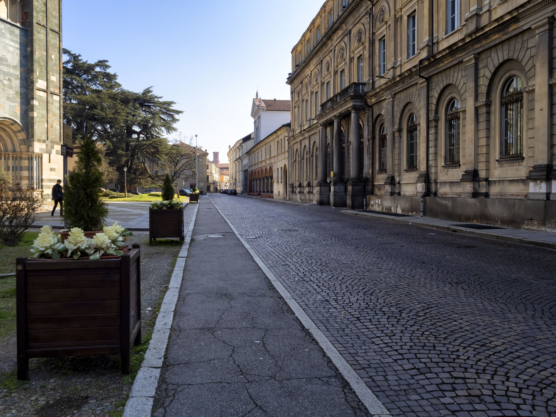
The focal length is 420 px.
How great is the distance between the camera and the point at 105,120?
49531 mm

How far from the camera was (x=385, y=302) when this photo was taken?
5582 millimetres

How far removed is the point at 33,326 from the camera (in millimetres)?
3213

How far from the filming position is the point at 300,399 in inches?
119

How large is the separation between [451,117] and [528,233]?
27.8 feet

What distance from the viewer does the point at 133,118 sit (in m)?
51.3

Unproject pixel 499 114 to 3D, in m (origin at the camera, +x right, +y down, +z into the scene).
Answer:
(8.74, -3.73, 16.66)

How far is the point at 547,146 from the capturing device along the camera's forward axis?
548 inches

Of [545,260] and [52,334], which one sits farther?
[545,260]

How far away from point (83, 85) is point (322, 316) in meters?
53.1

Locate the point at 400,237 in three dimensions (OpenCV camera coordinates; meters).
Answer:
(3.85, 0.90, 13.26)

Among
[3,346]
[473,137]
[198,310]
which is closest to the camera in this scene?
[3,346]

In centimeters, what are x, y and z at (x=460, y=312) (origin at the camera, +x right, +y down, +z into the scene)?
(222, 127, 516)

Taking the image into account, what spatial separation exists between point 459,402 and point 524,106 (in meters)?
15.3

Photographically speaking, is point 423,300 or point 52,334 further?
point 423,300

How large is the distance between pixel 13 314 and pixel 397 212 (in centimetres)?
2223

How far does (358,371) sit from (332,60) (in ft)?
124

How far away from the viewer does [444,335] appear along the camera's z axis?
4336 mm

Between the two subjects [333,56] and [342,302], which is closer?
[342,302]

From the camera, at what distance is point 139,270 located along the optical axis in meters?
3.79

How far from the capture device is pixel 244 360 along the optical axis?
12.0ft

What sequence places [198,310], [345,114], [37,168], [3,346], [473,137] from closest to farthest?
[3,346]
[198,310]
[473,137]
[37,168]
[345,114]

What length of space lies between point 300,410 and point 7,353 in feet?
9.04
